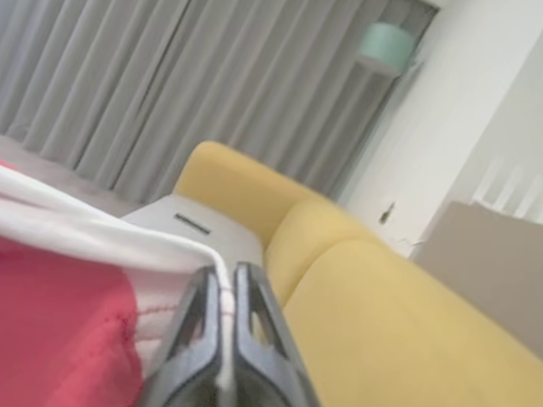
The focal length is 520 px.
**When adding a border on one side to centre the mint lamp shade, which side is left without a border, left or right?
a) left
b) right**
a)

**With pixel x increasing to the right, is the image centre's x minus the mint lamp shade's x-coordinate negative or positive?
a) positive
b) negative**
b)

